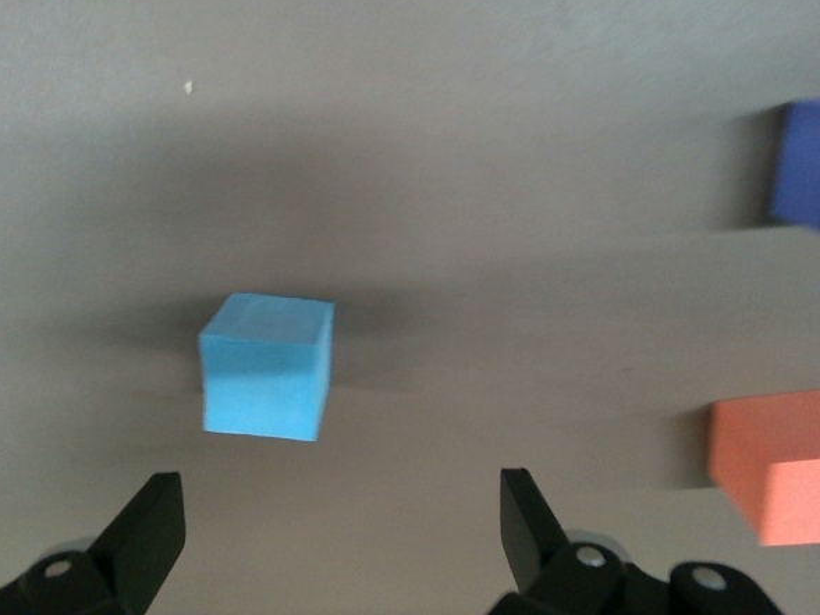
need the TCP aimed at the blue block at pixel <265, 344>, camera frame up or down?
up
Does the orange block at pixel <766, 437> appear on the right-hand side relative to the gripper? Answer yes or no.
yes
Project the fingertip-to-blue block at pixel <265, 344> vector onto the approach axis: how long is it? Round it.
10 cm
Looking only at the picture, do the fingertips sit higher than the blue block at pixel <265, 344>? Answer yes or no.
no
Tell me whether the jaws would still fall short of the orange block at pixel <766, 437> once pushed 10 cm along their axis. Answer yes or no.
yes
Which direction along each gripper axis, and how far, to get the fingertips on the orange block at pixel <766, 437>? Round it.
right: 23 cm; down: 4 cm; forward: 13 cm
